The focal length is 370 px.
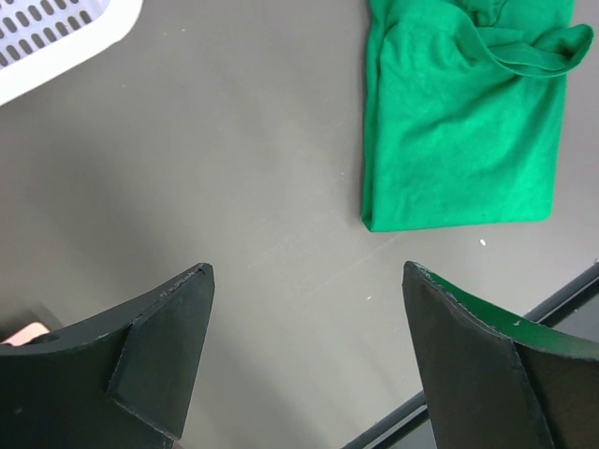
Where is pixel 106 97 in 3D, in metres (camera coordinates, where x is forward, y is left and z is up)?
(0.290, 0.159, 0.102)

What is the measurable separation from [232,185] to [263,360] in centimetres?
17.9

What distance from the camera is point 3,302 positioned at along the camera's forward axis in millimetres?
303

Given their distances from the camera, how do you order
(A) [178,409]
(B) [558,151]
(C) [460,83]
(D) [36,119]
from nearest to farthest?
(A) [178,409]
(D) [36,119]
(C) [460,83]
(B) [558,151]

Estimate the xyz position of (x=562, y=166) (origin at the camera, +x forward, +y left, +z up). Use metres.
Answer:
(0.405, -0.290, 0.066)

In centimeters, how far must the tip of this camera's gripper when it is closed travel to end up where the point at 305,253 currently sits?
20.7

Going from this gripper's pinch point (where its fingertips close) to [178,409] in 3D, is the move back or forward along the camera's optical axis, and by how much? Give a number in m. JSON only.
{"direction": "back", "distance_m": 0.039}

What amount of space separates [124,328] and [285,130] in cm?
26.9

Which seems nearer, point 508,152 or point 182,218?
point 182,218

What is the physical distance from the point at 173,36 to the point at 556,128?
14.73 inches

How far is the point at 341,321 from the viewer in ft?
1.250

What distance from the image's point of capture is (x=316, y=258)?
36.0cm

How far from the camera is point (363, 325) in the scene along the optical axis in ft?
1.275

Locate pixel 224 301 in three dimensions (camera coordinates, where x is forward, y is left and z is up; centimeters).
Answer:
(34.7, 7.6, -7.3)

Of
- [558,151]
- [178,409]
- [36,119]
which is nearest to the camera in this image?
[178,409]

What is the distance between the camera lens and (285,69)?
1.038 feet

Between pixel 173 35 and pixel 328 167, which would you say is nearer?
pixel 173 35

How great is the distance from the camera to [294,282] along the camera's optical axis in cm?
35.9

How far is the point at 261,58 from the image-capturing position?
31.0cm

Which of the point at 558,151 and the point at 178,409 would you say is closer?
the point at 178,409

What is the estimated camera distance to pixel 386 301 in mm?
388

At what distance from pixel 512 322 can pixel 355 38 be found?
1.000ft

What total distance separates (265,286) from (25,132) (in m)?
0.234

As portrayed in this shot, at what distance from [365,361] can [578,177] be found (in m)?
0.321

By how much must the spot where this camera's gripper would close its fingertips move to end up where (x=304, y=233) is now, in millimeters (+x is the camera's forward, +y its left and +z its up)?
(202, 1, 11)

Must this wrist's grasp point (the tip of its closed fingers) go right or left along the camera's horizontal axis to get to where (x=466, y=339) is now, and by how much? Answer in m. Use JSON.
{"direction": "right", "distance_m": 0.038}

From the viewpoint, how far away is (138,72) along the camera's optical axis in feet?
0.956
